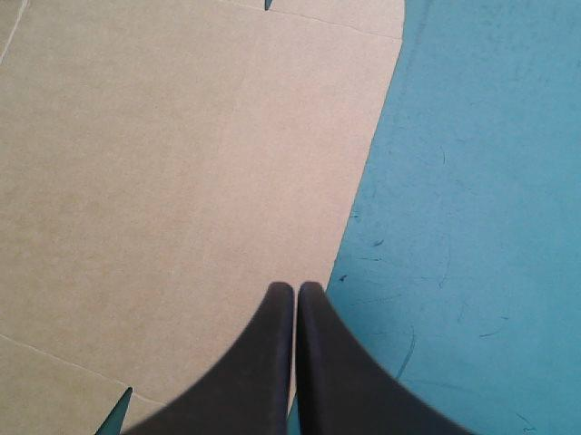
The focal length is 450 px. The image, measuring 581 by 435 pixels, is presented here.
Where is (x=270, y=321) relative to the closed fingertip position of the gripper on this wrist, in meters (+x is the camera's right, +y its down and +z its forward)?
(-0.005, -0.006, -0.027)

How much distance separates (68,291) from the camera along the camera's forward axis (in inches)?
12.12

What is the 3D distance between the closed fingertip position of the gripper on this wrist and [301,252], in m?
0.177

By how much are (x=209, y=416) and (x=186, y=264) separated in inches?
9.80

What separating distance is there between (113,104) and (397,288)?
0.238 m

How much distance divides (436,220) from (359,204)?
0.168 ft

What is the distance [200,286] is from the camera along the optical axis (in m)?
0.301

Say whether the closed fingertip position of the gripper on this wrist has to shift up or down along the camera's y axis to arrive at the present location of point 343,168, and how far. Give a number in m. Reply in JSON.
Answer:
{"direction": "up", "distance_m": 0.052}

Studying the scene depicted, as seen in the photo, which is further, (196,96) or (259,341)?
(196,96)

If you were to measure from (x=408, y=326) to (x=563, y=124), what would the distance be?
0.551 ft

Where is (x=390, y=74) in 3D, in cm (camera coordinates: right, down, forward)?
(7.1, -8.5, 31.6)

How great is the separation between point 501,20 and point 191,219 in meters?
0.257

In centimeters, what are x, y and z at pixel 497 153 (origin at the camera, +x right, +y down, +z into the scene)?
(13.8, -2.8, 30.0)

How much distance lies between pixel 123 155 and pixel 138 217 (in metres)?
0.047

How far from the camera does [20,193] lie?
0.323 m

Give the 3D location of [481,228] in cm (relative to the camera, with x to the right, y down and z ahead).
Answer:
(12.5, 2.1, 29.3)

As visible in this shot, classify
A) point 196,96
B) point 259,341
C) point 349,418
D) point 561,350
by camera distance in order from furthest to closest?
point 196,96 > point 561,350 > point 259,341 > point 349,418

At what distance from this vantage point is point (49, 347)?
0.302m

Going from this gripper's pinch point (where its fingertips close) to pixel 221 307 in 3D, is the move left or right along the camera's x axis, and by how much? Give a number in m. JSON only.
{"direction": "left", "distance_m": 0.046}

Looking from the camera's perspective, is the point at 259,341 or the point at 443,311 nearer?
the point at 259,341

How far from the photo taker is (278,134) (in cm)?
31.1

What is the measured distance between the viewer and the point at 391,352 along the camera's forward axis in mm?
285

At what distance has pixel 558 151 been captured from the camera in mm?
296

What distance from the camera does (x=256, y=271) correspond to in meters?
0.299

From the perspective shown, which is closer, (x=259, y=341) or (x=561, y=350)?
(x=259, y=341)

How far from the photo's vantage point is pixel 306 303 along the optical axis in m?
0.104

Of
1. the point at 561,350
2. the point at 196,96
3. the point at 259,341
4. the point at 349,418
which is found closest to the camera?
the point at 349,418
